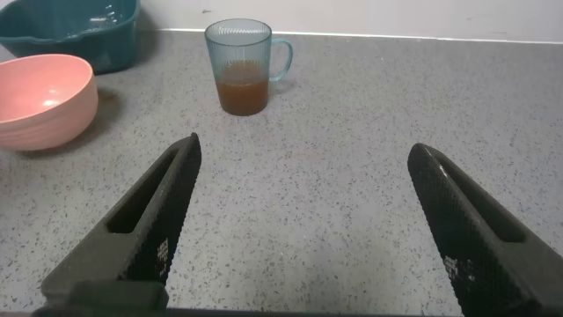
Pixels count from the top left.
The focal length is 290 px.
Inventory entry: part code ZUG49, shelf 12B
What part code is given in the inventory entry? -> The part code is ZUG49.
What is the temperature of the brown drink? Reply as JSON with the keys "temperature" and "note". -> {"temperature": null, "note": "The photo can't show how hot or cold the drink is."}
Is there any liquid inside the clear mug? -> Yes, there is some brown liquid in it.
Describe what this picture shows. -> Two dark gripper fingers reach over a speckled grey surface that holds a clear mug of brown liquid, a pink bowl and a teal container.
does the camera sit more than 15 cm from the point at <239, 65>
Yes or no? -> Yes
